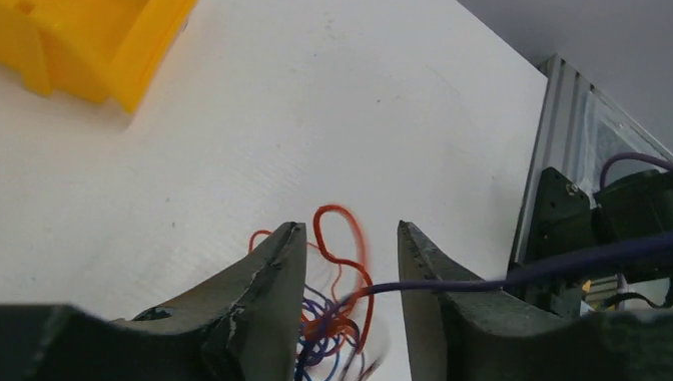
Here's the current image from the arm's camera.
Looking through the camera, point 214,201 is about 30 cm away.
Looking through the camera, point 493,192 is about 43 cm away.
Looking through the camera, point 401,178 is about 39 cm away.
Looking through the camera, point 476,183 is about 43 cm away.
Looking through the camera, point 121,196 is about 28 cm away.
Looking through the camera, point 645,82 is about 59 cm away.
